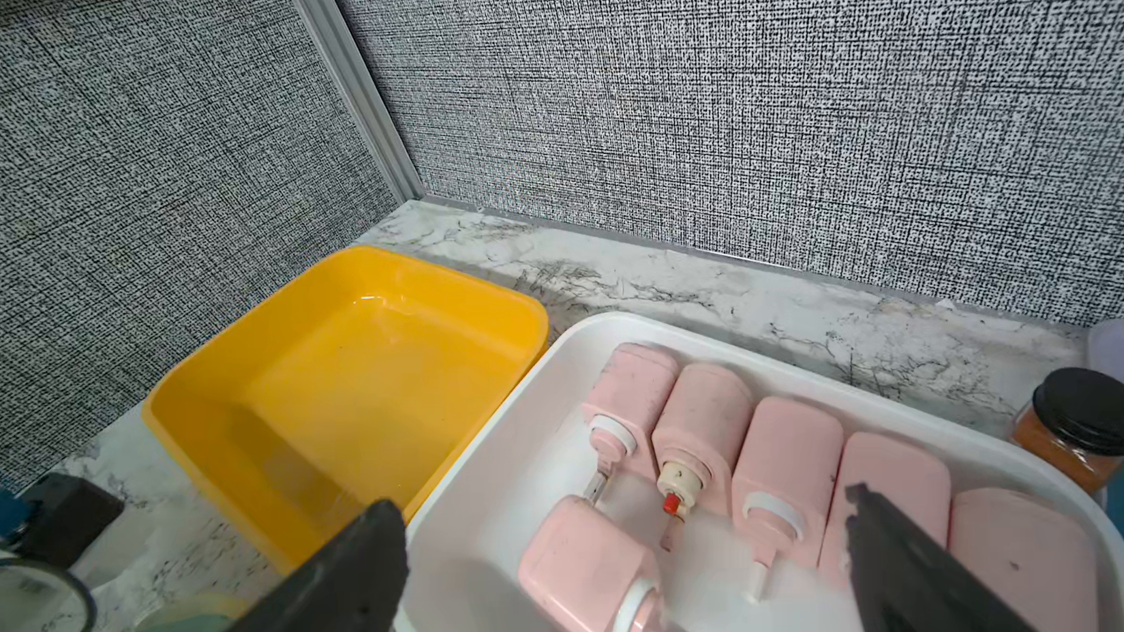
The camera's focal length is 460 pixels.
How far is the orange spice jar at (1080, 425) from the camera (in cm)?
23.7
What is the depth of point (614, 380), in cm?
33.9
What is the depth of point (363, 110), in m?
0.778
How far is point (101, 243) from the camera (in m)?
0.563
